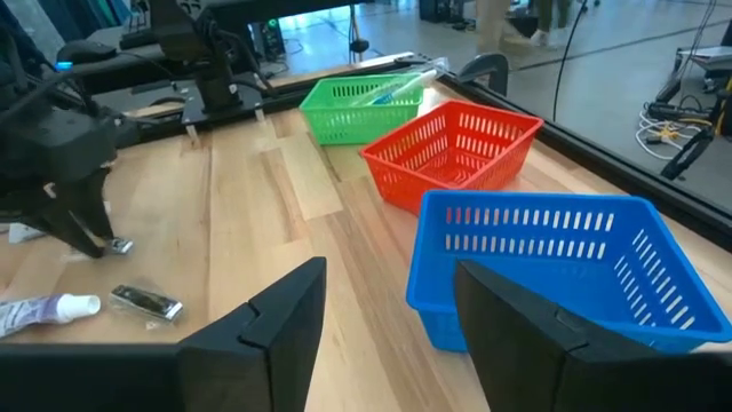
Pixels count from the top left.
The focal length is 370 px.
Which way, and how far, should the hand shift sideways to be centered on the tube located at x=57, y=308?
left: 249 mm
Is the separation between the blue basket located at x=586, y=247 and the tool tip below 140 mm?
no
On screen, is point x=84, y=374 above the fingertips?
no
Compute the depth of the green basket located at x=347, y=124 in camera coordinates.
~467 mm
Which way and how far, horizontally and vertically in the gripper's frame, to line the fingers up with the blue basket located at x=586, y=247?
right: 152 mm, down: 66 mm
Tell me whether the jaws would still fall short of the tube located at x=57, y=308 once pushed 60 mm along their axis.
yes
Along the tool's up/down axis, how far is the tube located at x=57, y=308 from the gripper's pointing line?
down: 119 mm
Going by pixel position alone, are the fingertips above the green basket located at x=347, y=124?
no
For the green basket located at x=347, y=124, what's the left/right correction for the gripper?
left: 31 mm
